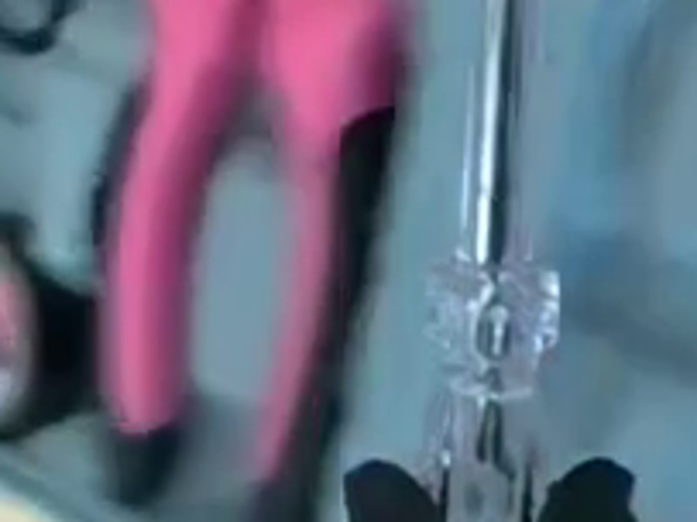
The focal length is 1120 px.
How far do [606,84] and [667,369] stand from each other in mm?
45

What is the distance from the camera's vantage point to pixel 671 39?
160mm

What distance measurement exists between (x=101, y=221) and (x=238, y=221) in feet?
0.109

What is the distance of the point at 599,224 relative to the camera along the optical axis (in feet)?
0.560

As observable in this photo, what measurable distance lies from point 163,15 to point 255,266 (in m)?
0.045

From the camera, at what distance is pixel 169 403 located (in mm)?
209

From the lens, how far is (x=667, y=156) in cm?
16.4

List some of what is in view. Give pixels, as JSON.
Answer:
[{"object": "clear-handled screwdriver", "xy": [496, 145]}]

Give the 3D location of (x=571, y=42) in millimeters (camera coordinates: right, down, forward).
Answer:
(32, -31, 160)

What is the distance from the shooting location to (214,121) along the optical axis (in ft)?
0.629

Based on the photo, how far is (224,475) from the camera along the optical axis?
21.2 centimetres

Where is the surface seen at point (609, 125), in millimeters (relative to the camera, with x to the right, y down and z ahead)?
(39, -20, 165)

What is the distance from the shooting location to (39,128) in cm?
21.5

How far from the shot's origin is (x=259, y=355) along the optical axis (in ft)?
0.659
